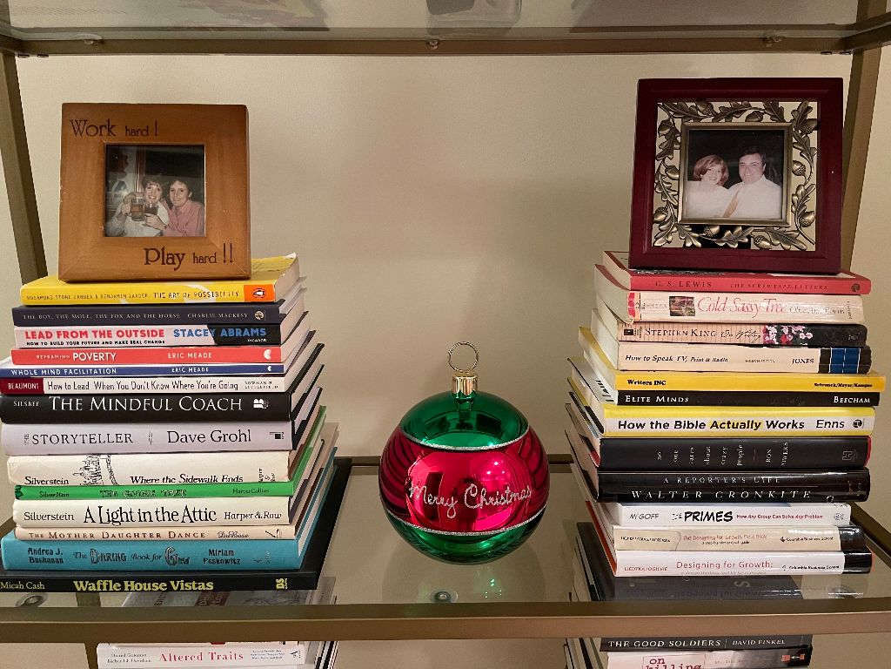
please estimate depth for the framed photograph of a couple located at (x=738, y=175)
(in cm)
roughly 85.8 centimeters
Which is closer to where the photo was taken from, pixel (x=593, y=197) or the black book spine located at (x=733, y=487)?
the black book spine located at (x=733, y=487)
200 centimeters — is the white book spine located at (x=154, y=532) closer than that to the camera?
yes
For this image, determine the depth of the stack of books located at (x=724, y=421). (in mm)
roughly 828 millimeters
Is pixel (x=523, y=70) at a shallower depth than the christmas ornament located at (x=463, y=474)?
no
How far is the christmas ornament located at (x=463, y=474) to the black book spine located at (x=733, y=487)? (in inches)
roughly 8.7 inches
